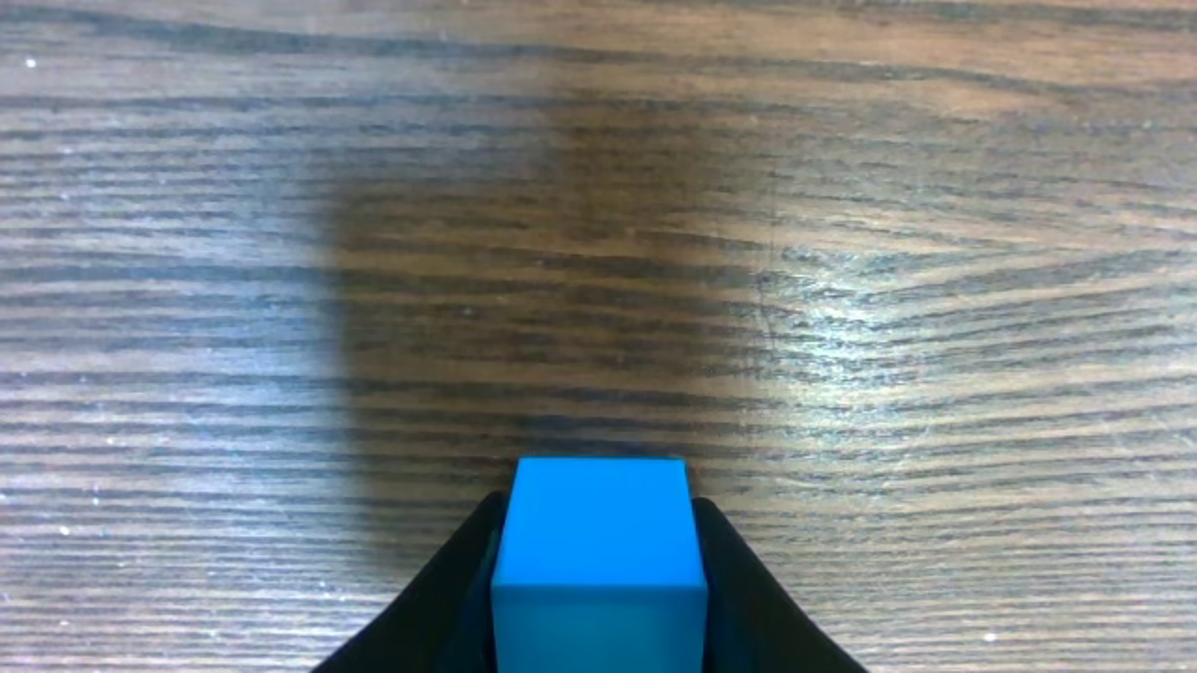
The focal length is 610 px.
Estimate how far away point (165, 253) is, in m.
0.083
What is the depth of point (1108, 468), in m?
0.094
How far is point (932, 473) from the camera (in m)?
0.095
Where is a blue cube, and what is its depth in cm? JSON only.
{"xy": [601, 582], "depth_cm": 7.0}
